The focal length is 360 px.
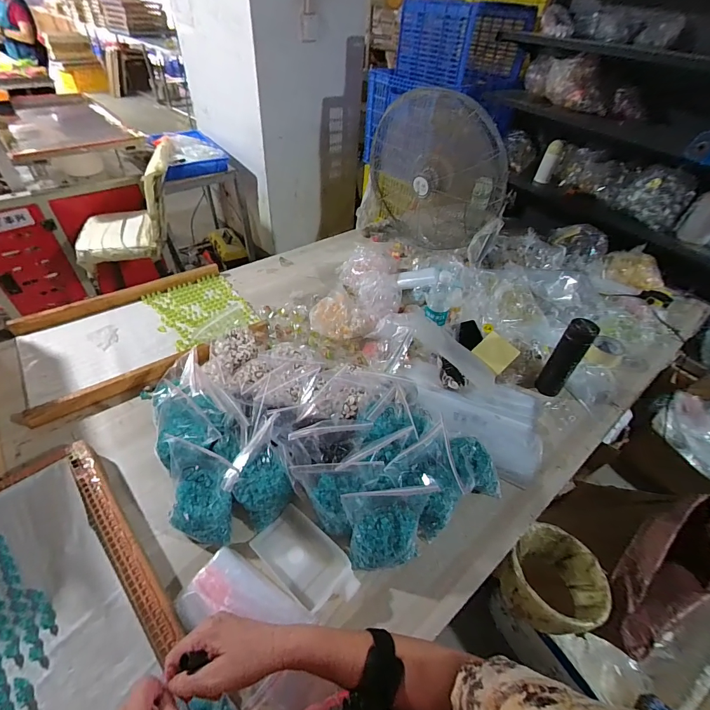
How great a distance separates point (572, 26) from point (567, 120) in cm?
26.1

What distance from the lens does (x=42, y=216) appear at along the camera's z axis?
148.5cm

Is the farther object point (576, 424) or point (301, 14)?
point (301, 14)

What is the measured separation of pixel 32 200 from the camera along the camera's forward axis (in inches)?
56.55

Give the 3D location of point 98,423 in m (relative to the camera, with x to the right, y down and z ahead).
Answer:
(-0.584, 0.157, 0.828)

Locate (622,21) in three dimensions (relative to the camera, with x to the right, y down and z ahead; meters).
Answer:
(0.838, -1.048, 1.140)

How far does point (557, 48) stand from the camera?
121.8cm

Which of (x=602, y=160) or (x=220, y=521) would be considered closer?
(x=220, y=521)

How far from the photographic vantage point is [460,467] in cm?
70.2

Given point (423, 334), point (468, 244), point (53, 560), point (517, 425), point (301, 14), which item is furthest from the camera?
point (301, 14)

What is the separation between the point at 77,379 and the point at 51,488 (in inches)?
13.83

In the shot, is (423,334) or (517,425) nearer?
(517,425)

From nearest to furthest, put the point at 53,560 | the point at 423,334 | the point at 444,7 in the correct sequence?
the point at 53,560 < the point at 423,334 < the point at 444,7

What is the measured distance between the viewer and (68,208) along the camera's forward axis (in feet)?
4.99

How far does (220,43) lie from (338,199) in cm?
90.9

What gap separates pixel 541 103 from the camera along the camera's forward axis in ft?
4.27

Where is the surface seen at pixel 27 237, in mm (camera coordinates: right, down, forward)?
(-1427, -513, 1583)

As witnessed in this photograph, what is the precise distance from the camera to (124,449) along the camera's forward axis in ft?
2.60

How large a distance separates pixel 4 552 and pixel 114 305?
2.387 ft

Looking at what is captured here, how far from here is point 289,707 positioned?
50.8 cm

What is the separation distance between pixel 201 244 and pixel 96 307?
4.882 feet

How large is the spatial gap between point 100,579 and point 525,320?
113.3cm

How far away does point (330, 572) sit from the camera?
64.6cm
